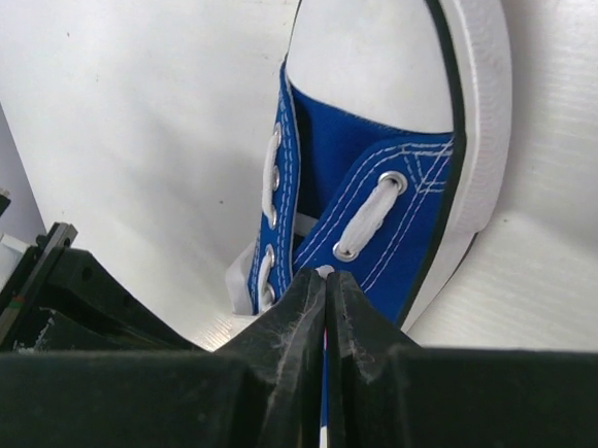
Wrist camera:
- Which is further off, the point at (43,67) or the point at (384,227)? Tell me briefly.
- The point at (43,67) is farther.
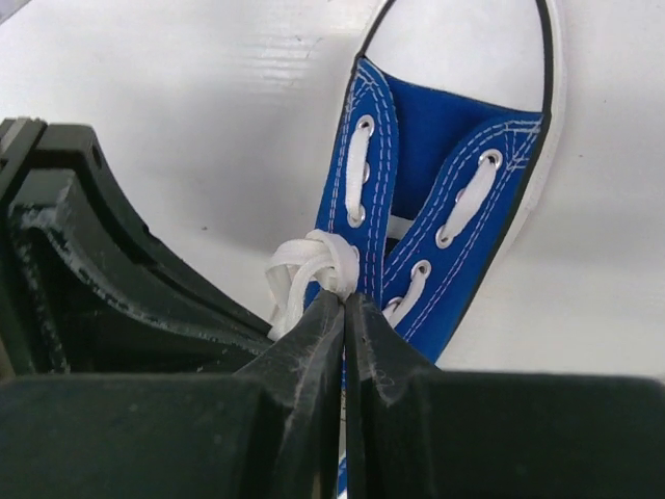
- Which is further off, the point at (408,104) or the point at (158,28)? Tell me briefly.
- The point at (158,28) is farther.
